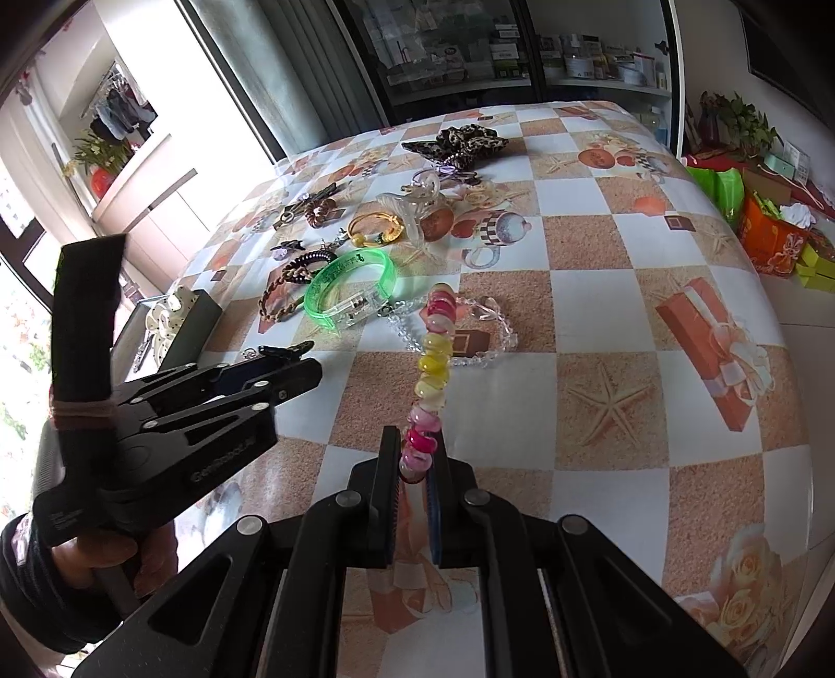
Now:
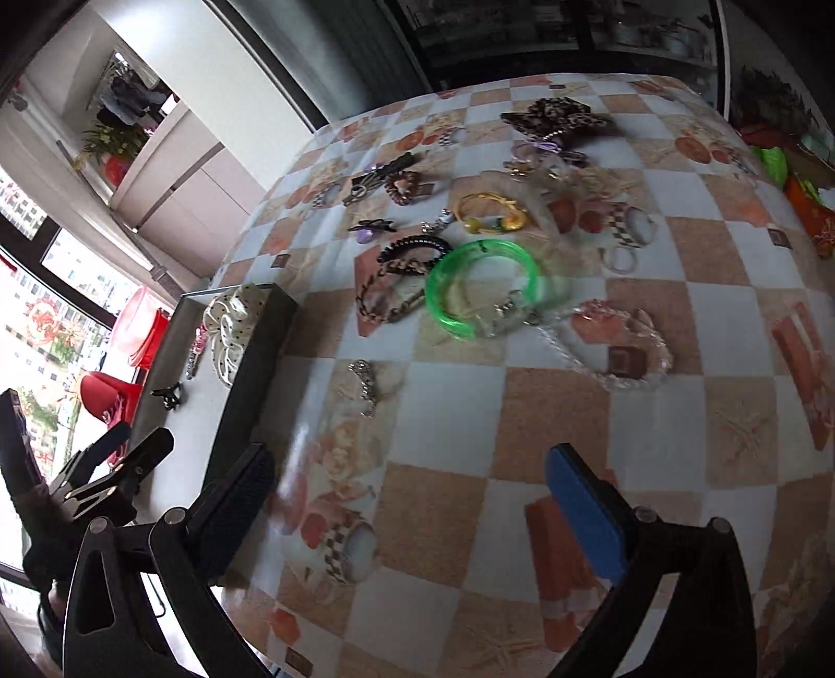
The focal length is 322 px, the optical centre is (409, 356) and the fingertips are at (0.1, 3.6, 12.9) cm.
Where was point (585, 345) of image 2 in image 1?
[428, 331]
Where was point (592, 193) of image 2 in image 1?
[474, 205]
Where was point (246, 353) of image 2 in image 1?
[174, 342]
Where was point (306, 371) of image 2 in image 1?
[217, 362]
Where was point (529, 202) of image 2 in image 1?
[406, 217]
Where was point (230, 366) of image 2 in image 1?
[162, 356]
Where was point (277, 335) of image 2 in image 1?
[202, 334]
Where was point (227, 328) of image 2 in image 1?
[164, 321]
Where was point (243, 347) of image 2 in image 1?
[173, 336]
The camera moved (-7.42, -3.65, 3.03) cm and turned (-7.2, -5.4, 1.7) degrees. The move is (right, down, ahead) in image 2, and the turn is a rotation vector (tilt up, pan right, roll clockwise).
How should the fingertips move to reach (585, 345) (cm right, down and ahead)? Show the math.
Same point in image 1: (428, 331)
Lens distortion: too large to triangulate
Estimated depth ≈ 17.1 cm
Right of the camera ≈ 10.5 cm
Down from the camera ≈ -0.6 cm
From the fingertips = (right, down, depth) − fingertips = (10.5, -0.6, 17.1) − (0.1, 3.6, 12.9) = (10.4, -4.2, 4.2) cm
Between the fingers? no
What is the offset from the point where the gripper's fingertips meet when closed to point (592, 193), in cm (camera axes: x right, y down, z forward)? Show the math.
Same point in image 1: (474, 205)
Lens distortion: too large to triangulate
Estimated depth ≈ 21.1 cm
Right of the camera ≈ 15.3 cm
Down from the camera ≈ -13.6 cm
From the fingertips = (right, down, depth) − fingertips = (15.3, -13.6, 21.1) − (0.1, 3.6, 12.9) = (15.2, -17.2, 8.2) cm
Between the fingers? no
